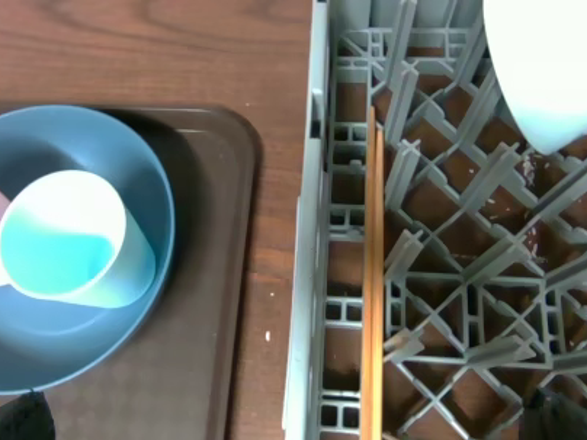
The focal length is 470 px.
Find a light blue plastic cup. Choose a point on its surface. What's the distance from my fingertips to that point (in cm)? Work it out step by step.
Where the fingertips would meet: at (275, 432), depth ≈ 9.5 cm
Light blue plastic cup: at (74, 253), depth ≈ 32.0 cm
Ahead = object depth - fingertip depth = 32.0 - 9.5 = 22.5 cm
Right of the fingertips ≈ -13.6 cm
Down from the fingertips ≈ -3.9 cm
Distance = sqrt(ahead^2 + right^2 + down^2) = sqrt(22.5^2 + (-13.6)^2 + (-3.9)^2) = 26.6 cm
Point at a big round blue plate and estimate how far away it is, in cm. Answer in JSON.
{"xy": [0, 341], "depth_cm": 33.2}
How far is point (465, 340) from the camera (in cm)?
30.3
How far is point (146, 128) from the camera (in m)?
0.38
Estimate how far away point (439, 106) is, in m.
0.37
